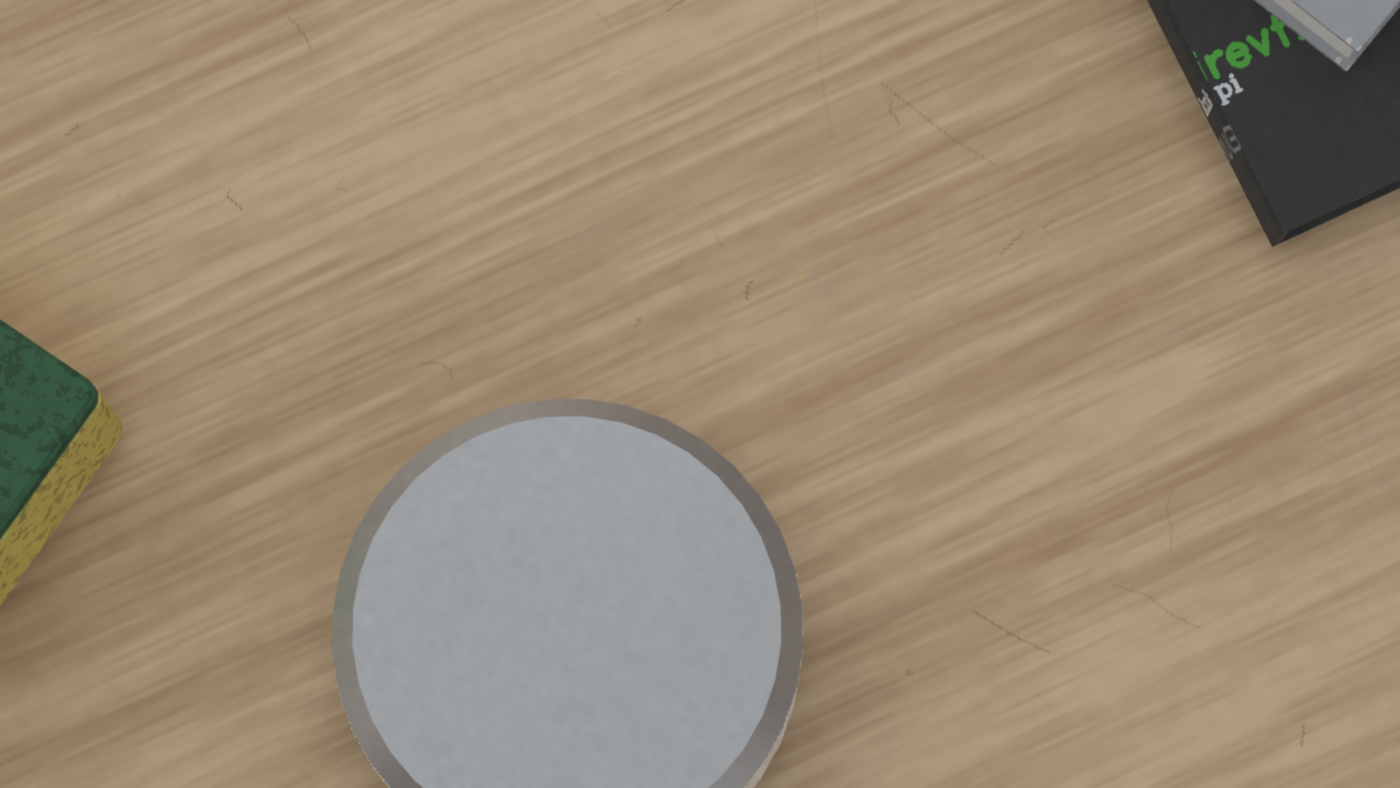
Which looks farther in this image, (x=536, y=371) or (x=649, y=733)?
(x=536, y=371)

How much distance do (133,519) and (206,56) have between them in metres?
0.09

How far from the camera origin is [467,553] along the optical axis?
2.469ft

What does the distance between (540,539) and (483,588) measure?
0.044 feet

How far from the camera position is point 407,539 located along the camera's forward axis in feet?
2.47

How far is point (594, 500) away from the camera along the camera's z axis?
0.75m

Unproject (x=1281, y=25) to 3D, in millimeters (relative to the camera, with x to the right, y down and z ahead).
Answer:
(111, -70, 796)

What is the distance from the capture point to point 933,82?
80.5 centimetres

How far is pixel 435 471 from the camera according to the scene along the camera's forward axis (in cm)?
75.5

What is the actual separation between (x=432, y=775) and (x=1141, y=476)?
14.8 centimetres

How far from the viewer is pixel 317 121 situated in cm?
80.4

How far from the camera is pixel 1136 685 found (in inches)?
30.83

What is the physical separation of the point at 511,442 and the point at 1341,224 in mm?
168

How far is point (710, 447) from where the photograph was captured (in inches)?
29.92

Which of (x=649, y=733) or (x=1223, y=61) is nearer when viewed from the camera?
(x=649, y=733)

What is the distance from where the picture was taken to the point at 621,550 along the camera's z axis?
75.3cm

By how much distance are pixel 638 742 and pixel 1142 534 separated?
0.11 m

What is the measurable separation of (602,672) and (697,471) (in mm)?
40

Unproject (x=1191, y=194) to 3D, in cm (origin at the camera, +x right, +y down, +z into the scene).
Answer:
(9.4, -3.8, 80.1)

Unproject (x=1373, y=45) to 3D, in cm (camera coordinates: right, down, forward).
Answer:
(12.8, -6.6, 79.6)
